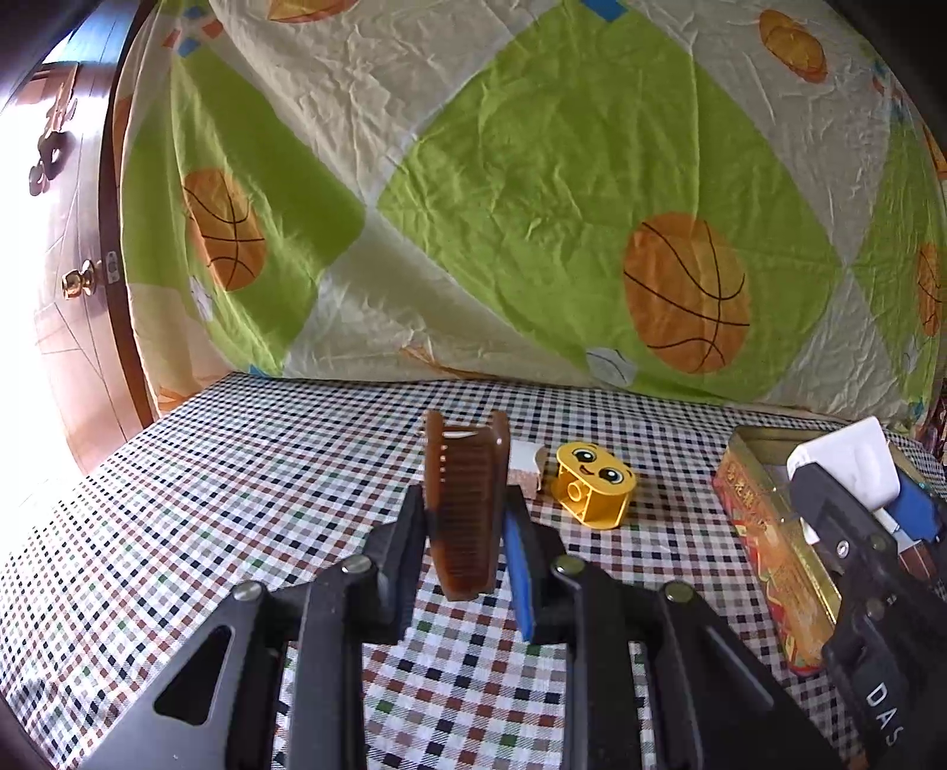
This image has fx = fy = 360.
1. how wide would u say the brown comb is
Roughly 2.3 cm.
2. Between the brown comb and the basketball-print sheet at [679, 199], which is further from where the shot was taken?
The basketball-print sheet.
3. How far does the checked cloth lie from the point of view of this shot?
Roughly 25.8 cm.
